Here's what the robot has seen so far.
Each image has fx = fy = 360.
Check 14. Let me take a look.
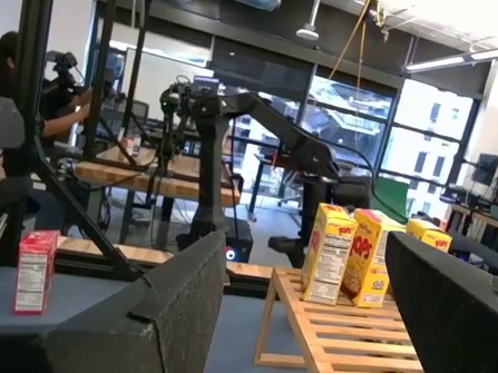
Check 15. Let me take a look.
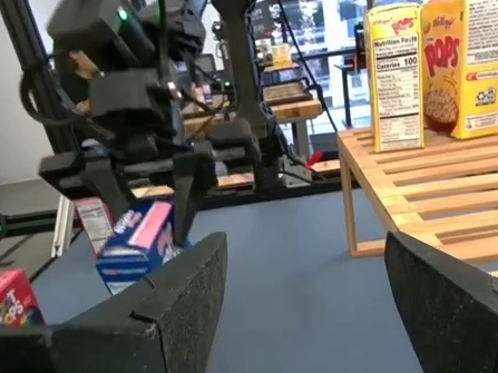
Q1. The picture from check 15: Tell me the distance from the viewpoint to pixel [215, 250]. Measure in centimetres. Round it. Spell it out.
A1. Nine centimetres

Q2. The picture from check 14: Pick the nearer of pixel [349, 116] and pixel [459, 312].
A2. Pixel [459, 312]

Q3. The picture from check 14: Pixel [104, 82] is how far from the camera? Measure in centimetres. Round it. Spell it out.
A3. One hundred eighty centimetres

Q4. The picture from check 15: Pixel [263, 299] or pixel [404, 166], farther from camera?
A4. Pixel [263, 299]

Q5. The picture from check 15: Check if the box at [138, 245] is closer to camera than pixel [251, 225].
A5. Yes

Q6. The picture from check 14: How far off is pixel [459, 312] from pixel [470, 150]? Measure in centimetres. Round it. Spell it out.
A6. Five hundred thirty centimetres

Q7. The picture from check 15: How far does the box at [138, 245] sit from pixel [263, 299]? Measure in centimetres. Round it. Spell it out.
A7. Twenty-two centimetres

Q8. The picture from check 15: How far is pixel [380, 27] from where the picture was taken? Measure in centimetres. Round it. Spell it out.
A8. Twenty-eight centimetres

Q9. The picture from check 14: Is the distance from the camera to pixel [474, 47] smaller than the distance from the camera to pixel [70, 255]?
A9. No

